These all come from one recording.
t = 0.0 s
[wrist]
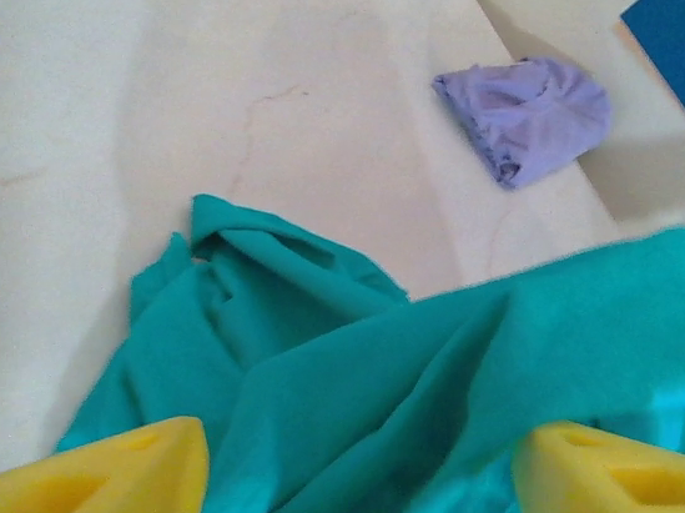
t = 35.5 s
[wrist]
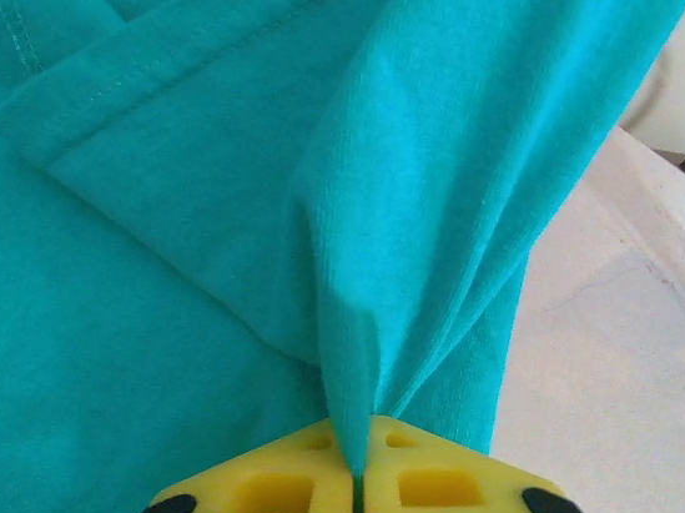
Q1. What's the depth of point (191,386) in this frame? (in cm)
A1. I'd estimate 12.6 cm.

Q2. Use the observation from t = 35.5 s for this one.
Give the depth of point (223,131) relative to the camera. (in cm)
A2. Somewhere near 12.4 cm.

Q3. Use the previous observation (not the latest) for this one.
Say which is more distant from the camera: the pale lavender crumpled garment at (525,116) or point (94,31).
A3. Looks like the pale lavender crumpled garment at (525,116).

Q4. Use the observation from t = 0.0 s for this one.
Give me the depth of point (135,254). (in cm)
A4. I'd estimate 30.4 cm.

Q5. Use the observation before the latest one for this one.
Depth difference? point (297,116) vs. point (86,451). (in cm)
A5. 35.1 cm more distance.

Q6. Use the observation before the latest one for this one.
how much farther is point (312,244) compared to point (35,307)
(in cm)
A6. Depth difference is 7.9 cm.

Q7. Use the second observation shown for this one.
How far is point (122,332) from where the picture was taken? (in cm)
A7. Roughly 12.9 cm.

